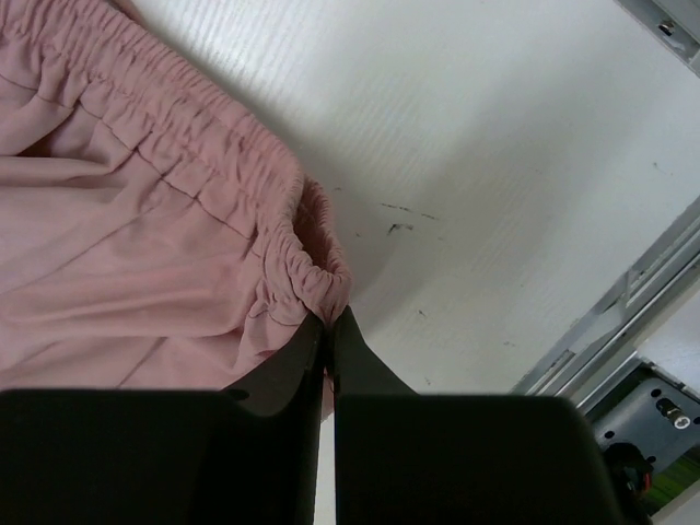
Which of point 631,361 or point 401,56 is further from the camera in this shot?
point 631,361

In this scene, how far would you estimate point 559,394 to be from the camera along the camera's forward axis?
29.4 cm

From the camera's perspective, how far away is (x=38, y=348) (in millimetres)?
232

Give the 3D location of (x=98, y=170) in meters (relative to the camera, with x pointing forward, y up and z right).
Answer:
(0.206, 0.048, -0.122)

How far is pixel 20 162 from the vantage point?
0.201 m

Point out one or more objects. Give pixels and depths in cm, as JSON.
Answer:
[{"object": "waistband", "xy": [219, 164], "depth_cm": 20.6}]

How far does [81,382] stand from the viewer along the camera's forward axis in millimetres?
242

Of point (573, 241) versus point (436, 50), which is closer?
point (436, 50)

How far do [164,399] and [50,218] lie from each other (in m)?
0.221

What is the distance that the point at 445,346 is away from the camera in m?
0.265

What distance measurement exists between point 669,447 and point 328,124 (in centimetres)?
30.9

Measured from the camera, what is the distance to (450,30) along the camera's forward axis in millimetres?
201

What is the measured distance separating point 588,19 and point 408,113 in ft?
0.307

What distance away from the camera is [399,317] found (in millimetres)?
257

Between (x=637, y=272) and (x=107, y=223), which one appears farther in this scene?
(x=637, y=272)

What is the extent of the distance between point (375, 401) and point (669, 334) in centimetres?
29.6

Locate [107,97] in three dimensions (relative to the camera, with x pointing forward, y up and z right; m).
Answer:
(0.201, 0.081, -0.115)

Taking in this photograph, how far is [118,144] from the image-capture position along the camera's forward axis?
0.206 metres
